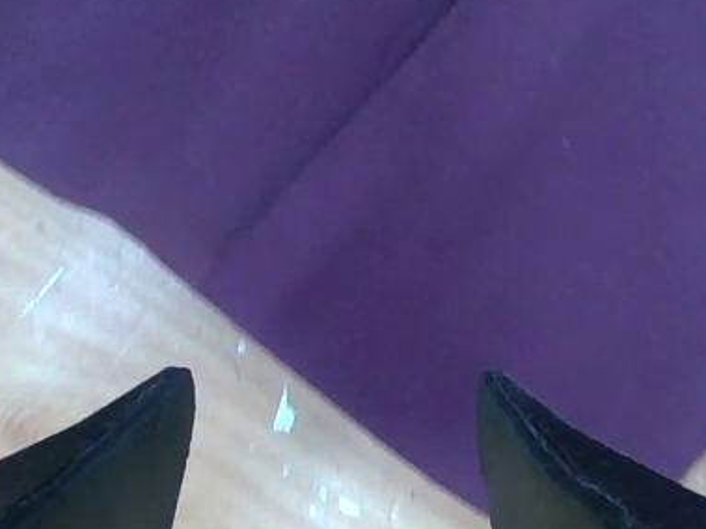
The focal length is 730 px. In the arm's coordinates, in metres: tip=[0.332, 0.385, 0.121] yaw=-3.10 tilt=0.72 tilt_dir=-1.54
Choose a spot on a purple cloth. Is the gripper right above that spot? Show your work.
Purple cloth: pixel (585, 123)
Going straight down, the gripper lands at: (338, 338)
Offset right in the picture ≈ 0.069 m
Offset up in the picture ≈ 0.059 m
Picture right, in the arm's axes = (cos(yaw), sin(yaw)) = (cos(-3.10), sin(-3.10)) = (-0.999, -0.042)
Picture up, in the arm's axes = (-sin(yaw), cos(yaw)) = (0.042, -0.999)
Move = offset right × picture right + offset up × picture up = 0.069 × (-0.999, -0.042) + 0.059 × (0.042, -0.999) = (-0.066, -0.062) m
Goal = tip + move = (0.332, 0.385) + (-0.066, -0.062) = (0.266, 0.323) m
Distance to move = √((-0.066)² + (-0.062)²) = 0.091 m
Lined up (within 0.02 m)? 0.091 ≥ 0.02, so no
